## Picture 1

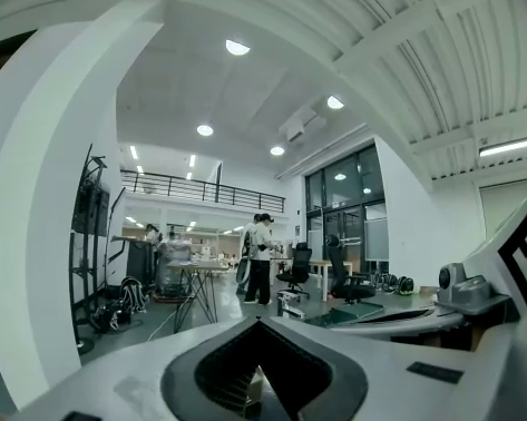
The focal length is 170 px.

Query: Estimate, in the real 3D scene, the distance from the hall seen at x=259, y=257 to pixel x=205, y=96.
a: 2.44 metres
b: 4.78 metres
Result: b
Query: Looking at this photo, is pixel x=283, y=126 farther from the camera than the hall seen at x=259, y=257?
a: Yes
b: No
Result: a
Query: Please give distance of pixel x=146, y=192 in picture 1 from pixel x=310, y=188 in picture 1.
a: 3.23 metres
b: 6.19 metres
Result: b
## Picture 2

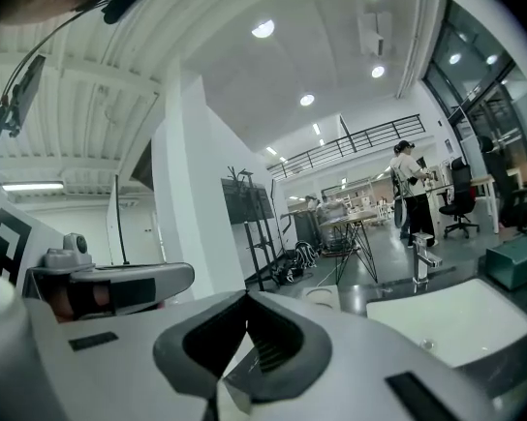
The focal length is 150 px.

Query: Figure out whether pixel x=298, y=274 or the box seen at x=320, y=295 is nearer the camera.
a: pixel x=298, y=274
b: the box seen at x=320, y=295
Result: b
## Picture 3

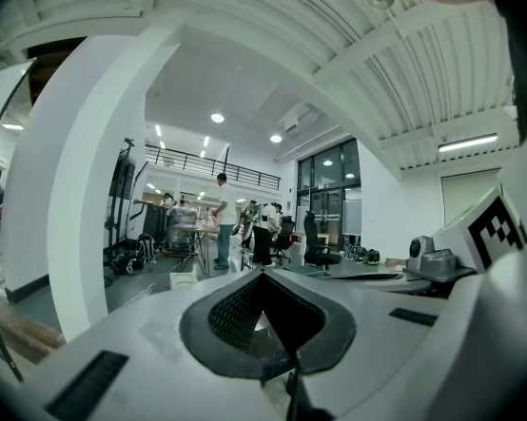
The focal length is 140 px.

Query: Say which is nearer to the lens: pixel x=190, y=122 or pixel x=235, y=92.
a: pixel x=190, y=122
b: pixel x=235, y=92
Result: b
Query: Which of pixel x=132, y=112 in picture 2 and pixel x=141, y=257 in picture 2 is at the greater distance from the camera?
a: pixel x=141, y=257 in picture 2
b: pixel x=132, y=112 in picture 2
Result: a
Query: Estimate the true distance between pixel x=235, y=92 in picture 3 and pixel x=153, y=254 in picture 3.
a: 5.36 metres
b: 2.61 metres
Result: a
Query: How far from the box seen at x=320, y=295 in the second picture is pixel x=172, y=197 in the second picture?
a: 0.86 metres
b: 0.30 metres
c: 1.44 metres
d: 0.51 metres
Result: a
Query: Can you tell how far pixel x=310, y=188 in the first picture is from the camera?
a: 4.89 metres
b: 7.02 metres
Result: b
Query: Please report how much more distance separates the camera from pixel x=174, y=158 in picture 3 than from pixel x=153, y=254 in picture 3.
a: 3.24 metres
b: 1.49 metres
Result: a
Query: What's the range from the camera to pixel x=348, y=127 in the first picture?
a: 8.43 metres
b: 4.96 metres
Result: b
